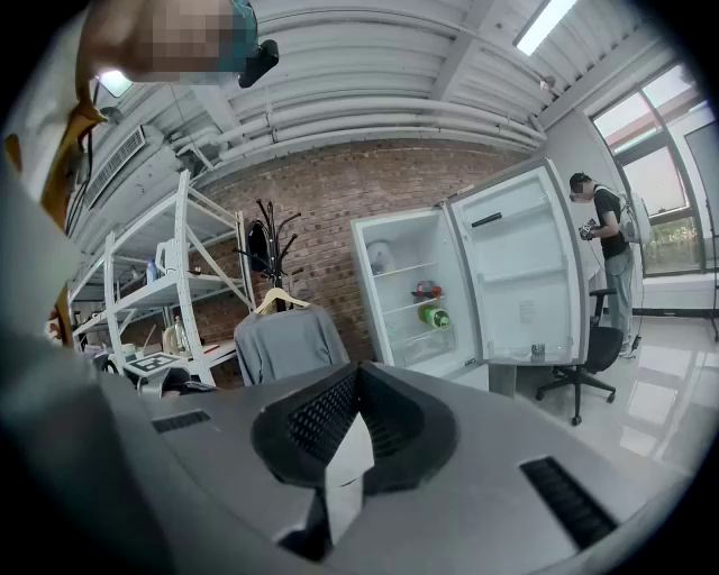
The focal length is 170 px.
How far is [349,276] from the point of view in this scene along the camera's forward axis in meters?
1.264

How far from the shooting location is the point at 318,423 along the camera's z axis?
0.069 m

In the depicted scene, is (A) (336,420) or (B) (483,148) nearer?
(A) (336,420)

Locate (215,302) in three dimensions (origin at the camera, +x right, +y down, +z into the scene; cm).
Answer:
(-120.4, 14.5, 115.1)

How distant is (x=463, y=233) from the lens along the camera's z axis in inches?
25.89

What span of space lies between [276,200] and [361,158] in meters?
0.816

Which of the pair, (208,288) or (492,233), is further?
(208,288)

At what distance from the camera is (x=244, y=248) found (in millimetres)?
1147

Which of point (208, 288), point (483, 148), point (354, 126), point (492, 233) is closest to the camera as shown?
point (492, 233)

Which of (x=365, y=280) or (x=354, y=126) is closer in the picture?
(x=365, y=280)

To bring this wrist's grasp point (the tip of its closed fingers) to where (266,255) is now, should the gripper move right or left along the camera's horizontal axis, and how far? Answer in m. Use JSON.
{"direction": "left", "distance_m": 0.514}

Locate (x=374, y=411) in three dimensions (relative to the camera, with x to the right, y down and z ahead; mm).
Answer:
(8, 78, 90)

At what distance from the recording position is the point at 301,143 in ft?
3.864

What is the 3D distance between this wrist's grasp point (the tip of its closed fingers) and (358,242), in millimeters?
659

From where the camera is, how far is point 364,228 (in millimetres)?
747

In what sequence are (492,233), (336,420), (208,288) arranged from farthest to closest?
(208,288)
(492,233)
(336,420)

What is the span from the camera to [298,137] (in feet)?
3.622

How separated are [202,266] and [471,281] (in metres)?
1.857

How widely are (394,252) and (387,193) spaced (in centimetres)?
56.4

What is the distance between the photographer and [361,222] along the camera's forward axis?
0.725 meters

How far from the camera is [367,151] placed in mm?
1320

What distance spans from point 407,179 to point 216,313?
199.6 centimetres

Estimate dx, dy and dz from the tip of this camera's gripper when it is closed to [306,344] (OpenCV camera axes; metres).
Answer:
(-0.244, 0.218, 0.629)

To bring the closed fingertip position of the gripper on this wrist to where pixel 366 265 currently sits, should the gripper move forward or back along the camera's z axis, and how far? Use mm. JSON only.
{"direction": "forward", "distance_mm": 612}

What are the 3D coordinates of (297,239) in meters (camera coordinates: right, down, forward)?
(-0.490, -0.349, 1.238)

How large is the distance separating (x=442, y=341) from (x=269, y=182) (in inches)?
71.66

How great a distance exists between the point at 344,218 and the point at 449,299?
0.951 meters
